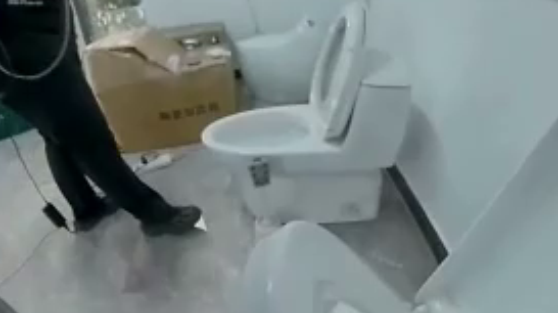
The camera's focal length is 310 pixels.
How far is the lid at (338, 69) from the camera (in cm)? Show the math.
Physical size ≈ 42.6 cm
Edge pixels: (320, 133), (357, 5)
Size in pixels = √((357 − 320)² + (133 − 5)²) = 133 px
Distance from the camera = focal length × physical size / size in pixels = 310 × 42.6 / 133 = 99.3 cm
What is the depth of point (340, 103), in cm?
93.0
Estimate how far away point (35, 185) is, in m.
1.594
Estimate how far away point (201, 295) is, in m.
1.013
